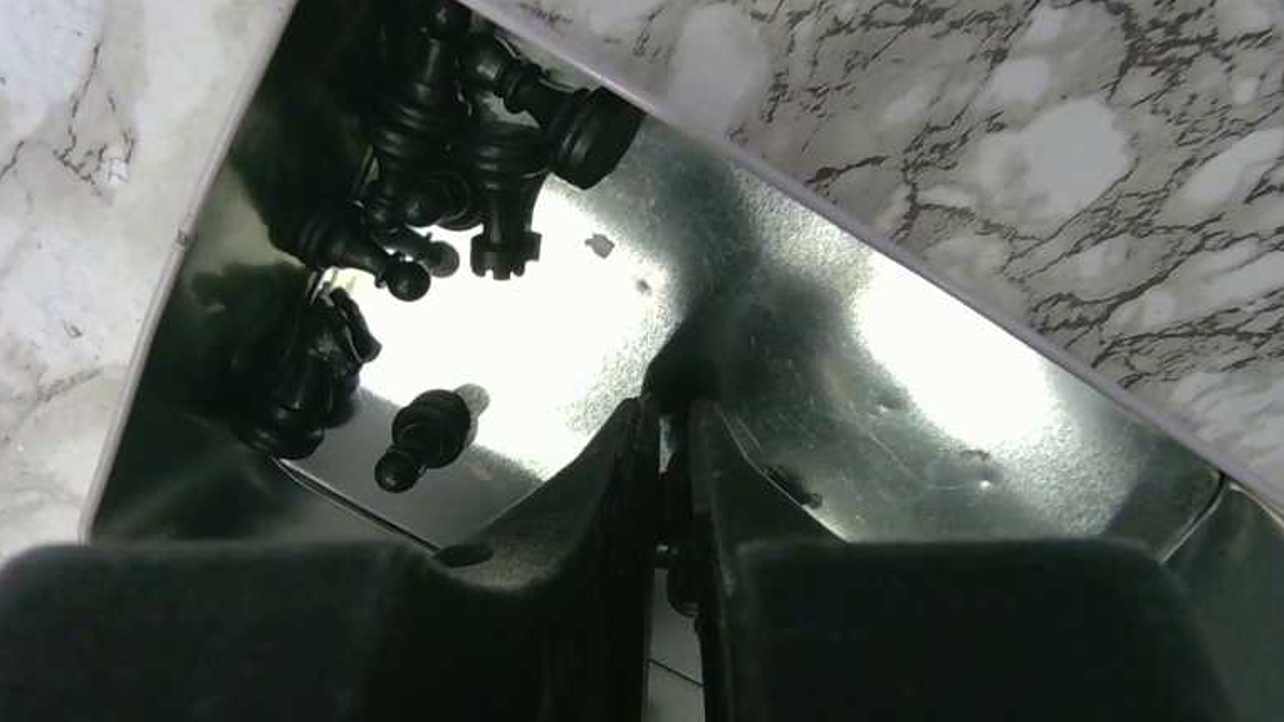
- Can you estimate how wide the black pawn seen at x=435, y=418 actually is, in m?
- 0.015 m
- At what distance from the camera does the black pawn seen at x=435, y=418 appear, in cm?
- 15.4 cm
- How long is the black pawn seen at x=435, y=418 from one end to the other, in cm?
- 2.4 cm
